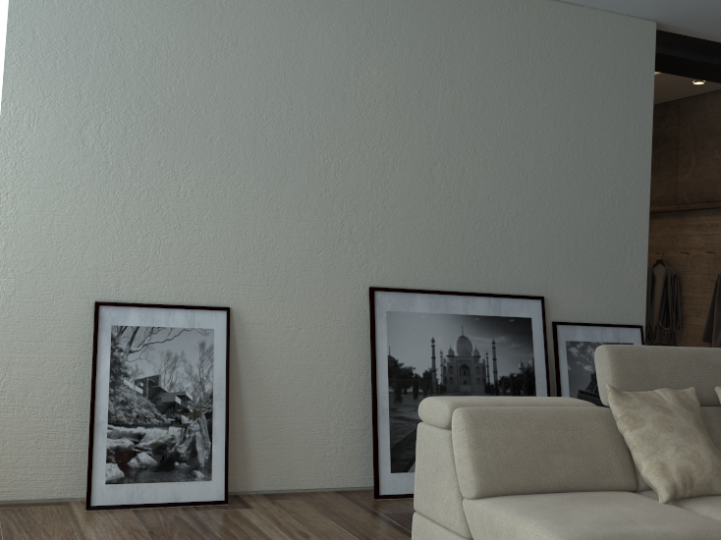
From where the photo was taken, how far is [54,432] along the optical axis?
423 cm

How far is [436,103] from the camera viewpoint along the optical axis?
5.12 m

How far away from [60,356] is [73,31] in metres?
1.62

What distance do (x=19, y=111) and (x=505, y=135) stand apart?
2806 mm

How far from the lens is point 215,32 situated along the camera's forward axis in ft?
14.9

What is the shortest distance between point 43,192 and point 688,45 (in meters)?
4.61

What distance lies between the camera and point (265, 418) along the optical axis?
469 cm

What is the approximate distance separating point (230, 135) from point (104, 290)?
41.1 inches

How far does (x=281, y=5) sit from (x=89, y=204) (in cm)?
151

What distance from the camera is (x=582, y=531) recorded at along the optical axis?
2900 millimetres

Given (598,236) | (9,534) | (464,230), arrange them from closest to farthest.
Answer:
(9,534) < (464,230) < (598,236)

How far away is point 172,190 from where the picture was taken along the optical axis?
14.6 feet

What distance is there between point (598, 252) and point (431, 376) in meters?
1.46

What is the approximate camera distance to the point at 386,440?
15.8 ft

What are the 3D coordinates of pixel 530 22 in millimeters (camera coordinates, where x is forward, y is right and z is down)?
(5403, 1052, -1535)

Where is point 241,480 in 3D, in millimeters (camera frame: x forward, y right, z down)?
(4630, -634, 1116)

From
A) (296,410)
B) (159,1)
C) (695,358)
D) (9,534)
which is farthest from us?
(296,410)

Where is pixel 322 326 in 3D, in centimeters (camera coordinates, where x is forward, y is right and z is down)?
(483, -21, 31)

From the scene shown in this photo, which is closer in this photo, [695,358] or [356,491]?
[695,358]

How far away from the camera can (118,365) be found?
4.29 metres

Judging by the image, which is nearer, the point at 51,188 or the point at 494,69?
the point at 51,188

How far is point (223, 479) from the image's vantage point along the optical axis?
4.42m

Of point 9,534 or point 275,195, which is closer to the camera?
point 9,534
